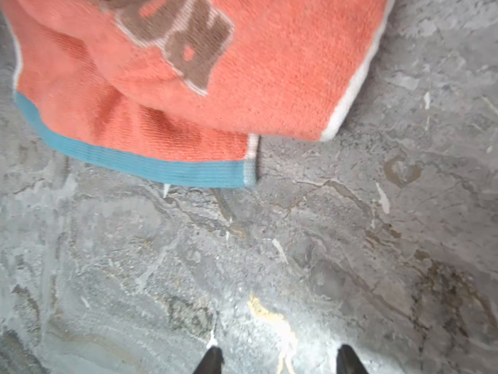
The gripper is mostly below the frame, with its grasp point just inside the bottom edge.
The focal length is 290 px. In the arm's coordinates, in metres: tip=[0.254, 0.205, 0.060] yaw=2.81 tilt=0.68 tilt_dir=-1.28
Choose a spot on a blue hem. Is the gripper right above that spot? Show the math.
Blue hem: at (178, 173)
Where the gripper would land: (319, 317)
Offset right in the picture ≈ -0.079 m
Offset up in the picture ≈ 0.068 m
Picture right, in the arm's axes = (cos(yaw), sin(yaw)) = (cos(2.81), sin(2.81)) = (-0.946, 0.326)
Picture up, in the arm's axes = (-sin(yaw), cos(yaw)) = (-0.326, -0.946)
Move = offset right × picture right + offset up × picture up = -0.079 × (-0.946, 0.326) + 0.068 × (-0.326, -0.946) = (0.053, -0.090) m
Target = tip + move = (0.254, 0.205) + (0.053, -0.090) = (0.307, 0.115) m
Distance to move = √(0.053² + (-0.090)²) = 0.104 m
Lined up (within 0.02 m)? 0.104 ≥ 0.02, so no
